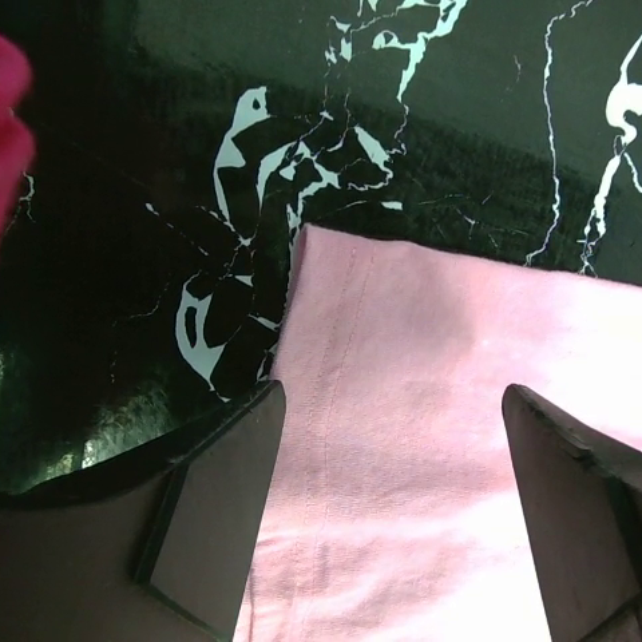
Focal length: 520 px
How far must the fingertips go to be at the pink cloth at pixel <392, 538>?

6.5 cm

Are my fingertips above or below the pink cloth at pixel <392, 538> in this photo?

above

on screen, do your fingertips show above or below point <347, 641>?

above

